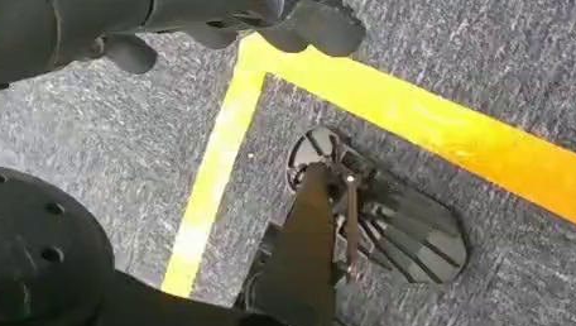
**Which is closer: the point at 92,236, the point at 316,315?**
point at 92,236

**Which has the larger depth value, the point at 412,42 or the point at 137,150?**
point at 137,150

**Would the point at 402,76 be more than 60 in from the camera in this shot?**
no

**Quick one: depth of the point at 325,125, in inches? Number only.**
31.8

